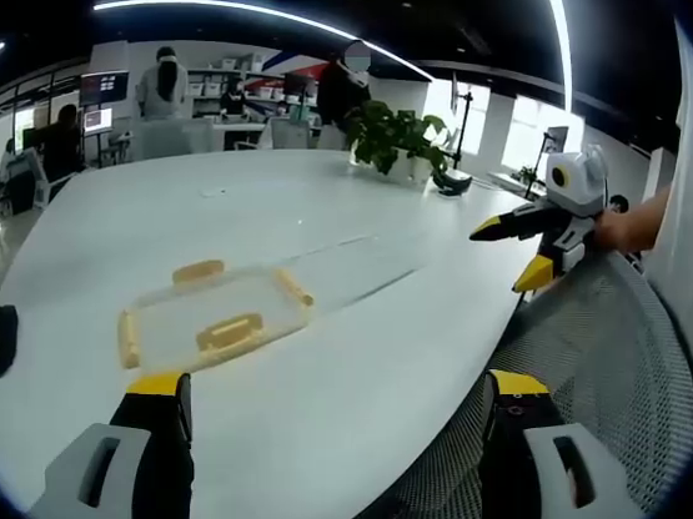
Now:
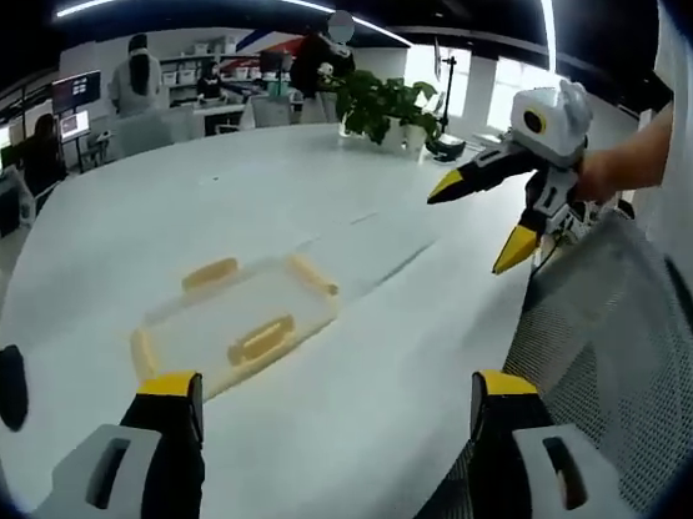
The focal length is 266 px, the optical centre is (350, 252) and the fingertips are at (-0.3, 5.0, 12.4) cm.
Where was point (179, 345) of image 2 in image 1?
[158, 326]
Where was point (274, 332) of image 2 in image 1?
[241, 326]
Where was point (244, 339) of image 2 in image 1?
[212, 328]
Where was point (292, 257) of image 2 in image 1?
[279, 269]
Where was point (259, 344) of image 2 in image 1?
[226, 335]
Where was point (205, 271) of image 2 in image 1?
[194, 268]
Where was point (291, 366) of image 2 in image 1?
[255, 360]
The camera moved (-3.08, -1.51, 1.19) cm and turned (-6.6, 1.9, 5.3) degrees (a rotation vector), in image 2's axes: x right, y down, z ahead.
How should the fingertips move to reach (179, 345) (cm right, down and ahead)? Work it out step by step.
In image 1: (158, 326)
Lens distortion: too large to triangulate
Depth by eye ≈ 18.4 cm
Right of the camera ≈ -14.7 cm
Down from the camera ≈ 8.0 cm
Offset = (right, down, depth) − fingertips = (-14.7, 8.0, 18.4) − (-0.3, 5.0, 12.4) = (-14.4, 3.0, 6.0) cm
Would the fingertips close on that exact spot? no
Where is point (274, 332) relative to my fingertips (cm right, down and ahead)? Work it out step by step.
In image 1: (241, 326)
Lens distortion: too large to triangulate
Depth by eye ≈ 18.3 cm
Right of the camera ≈ -5.6 cm
Down from the camera ≈ 5.9 cm
Offset = (right, down, depth) − fingertips = (-5.6, 5.9, 18.3) − (-0.3, 5.0, 12.4) = (-5.3, 0.9, 5.9) cm
Would the fingertips close on that exact spot? no
